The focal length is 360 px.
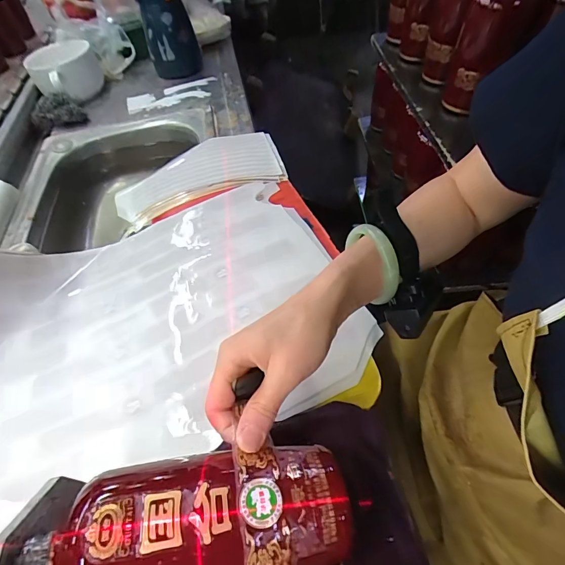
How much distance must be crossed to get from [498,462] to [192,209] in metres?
0.476

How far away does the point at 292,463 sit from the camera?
0.766 ft

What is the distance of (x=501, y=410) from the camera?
1.032 feet

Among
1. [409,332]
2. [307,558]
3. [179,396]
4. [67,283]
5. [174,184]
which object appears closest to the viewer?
[307,558]

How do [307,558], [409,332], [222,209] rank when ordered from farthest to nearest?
[222,209], [409,332], [307,558]

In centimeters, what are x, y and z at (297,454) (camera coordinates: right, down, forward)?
(1.0, 11.6, 24.1)

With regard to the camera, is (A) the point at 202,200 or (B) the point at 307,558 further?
(A) the point at 202,200

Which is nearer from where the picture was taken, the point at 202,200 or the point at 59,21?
the point at 202,200

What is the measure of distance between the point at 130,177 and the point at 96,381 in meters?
0.492

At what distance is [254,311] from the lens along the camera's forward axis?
16.21 inches

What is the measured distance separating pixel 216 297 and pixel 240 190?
0.669ft

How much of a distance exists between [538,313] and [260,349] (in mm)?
168

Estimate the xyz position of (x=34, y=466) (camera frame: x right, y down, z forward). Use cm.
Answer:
(-23.6, 17.5, 34.1)

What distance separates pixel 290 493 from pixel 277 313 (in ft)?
0.390

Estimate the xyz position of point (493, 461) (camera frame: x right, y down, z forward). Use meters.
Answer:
(0.187, 0.158, 0.317)

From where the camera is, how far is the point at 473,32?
0.564m

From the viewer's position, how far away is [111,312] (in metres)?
0.434

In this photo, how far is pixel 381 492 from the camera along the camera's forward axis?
0.918ft

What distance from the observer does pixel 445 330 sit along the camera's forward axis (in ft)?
1.372

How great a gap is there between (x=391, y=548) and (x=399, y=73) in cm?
85.8

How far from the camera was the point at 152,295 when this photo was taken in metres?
0.444

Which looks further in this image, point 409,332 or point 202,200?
point 202,200

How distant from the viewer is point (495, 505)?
0.302 metres
